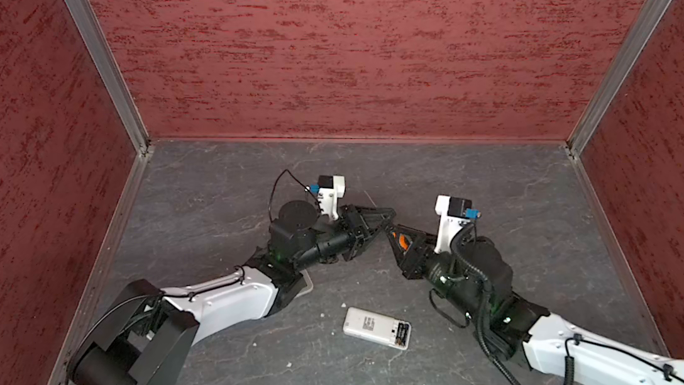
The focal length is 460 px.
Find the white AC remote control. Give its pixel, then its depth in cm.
(391, 331), 88.8 cm
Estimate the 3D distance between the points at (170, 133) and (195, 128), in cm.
8.0
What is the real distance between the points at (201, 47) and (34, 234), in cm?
52.0
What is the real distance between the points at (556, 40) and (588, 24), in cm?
7.0
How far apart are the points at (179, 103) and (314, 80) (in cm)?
35.9
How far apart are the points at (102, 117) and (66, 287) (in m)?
0.397
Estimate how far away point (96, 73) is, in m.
1.062
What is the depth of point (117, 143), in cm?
116.1
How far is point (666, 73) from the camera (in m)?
0.944
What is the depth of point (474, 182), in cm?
115.9
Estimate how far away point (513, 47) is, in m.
1.043
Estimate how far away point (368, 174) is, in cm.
117.2
